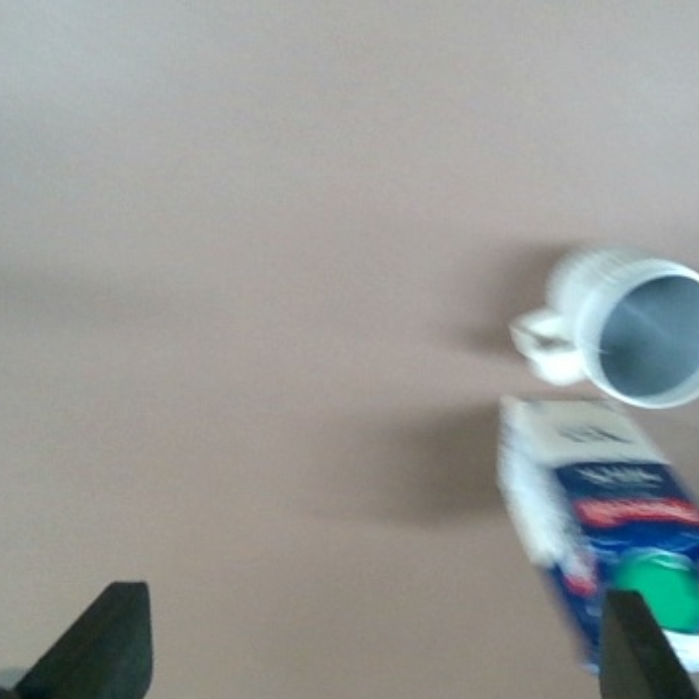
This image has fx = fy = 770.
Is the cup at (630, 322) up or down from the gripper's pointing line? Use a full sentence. In the end effector's frame, the vertical direction toward the cup at (630, 322) is up.
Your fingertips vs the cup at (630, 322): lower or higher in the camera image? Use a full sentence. In the camera image, the fingertips appear lower than the cup at (630, 322).
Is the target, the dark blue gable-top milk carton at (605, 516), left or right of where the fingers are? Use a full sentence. Measured against the claw, the dark blue gable-top milk carton at (605, 516) lies right.
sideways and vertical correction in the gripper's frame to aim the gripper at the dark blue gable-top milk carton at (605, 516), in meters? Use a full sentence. In the tool frame, pointing the fingers straight at the dark blue gable-top milk carton at (605, 516) calls for a shift of 0.100 m to the right and 0.044 m down.
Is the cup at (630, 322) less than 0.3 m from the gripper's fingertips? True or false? false
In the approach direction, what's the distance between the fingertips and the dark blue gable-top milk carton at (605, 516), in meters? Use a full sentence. The along-axis distance from the fingertips to the dark blue gable-top milk carton at (605, 516) works out to 0.216 m.
